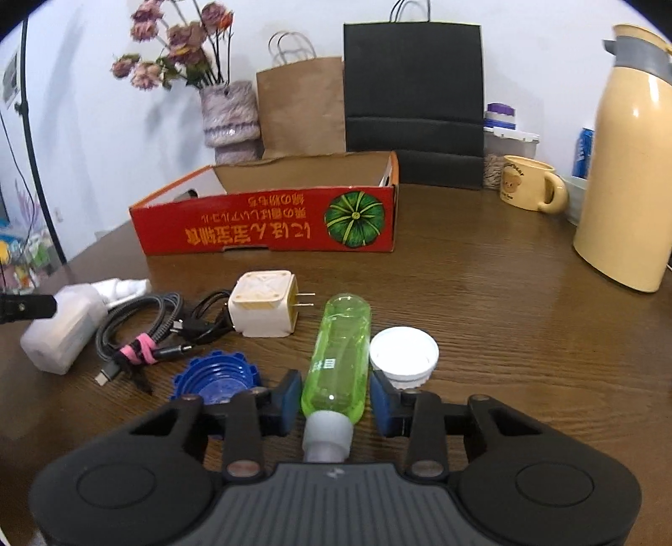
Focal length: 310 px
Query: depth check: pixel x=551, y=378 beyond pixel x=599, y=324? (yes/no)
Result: no
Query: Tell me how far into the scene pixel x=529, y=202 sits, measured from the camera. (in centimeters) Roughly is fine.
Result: 42 centimetres
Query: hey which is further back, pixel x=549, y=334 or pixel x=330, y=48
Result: pixel x=330, y=48
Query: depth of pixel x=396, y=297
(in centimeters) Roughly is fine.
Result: 25 centimetres
